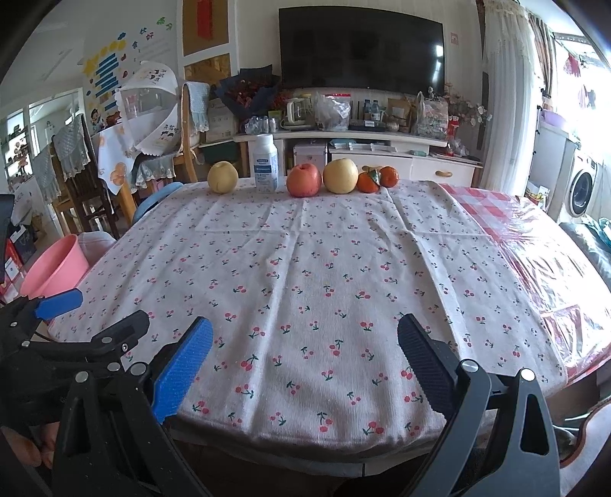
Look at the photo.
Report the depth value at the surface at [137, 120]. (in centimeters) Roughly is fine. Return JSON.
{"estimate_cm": 101}
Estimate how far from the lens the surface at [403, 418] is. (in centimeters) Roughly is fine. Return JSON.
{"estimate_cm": 15}
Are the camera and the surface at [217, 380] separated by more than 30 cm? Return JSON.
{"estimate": false}
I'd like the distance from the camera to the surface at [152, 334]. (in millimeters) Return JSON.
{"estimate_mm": 225}
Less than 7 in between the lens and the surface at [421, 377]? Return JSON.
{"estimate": true}
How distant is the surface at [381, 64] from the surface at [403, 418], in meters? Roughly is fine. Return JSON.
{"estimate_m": 1.89}
